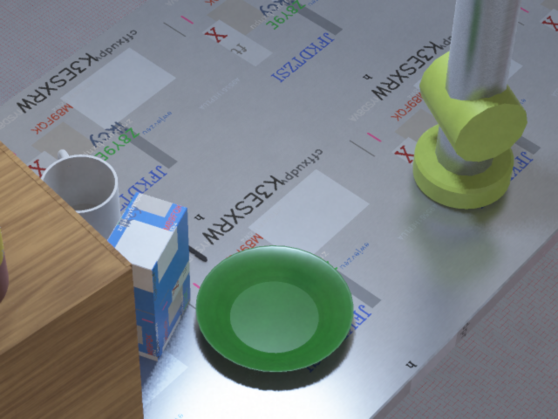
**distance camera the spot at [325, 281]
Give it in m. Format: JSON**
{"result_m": 1.80}

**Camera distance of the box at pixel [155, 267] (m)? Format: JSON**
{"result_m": 1.63}

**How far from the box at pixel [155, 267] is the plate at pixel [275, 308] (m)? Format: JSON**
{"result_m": 0.21}

